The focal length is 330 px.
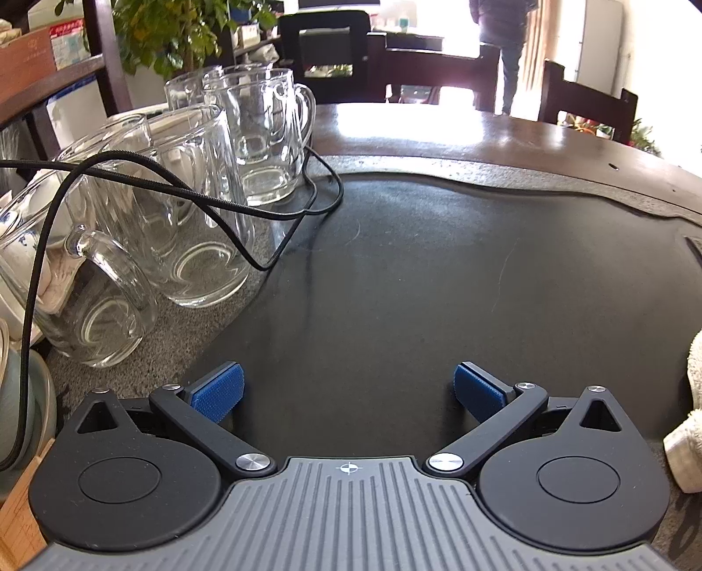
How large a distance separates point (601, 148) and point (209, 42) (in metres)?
1.377

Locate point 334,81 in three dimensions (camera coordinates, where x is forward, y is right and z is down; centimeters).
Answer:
(144.9, -7.7, -106.4)

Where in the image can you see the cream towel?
(697, 373)

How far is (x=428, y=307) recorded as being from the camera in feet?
0.618

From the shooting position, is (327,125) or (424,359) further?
(327,125)

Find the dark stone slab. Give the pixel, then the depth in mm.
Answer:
(417, 281), 203 mm

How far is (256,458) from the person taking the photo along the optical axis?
6.2 centimetres

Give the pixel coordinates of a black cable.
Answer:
(244,211)

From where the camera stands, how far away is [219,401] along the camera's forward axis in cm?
11.0

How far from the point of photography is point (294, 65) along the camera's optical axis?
1.424m

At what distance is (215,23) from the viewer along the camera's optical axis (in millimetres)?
1018

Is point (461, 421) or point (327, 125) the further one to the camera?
point (327, 125)

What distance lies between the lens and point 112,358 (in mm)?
152

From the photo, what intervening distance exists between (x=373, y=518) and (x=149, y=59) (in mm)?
1292

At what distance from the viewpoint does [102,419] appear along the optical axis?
2.77 inches

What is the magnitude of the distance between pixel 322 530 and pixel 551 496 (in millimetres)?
42

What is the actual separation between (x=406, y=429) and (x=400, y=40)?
2.371m

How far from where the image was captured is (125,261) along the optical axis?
11.1 cm

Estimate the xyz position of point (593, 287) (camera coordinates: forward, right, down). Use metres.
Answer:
(0.195, 0.182, 0.000)

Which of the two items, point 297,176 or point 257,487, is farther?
point 297,176
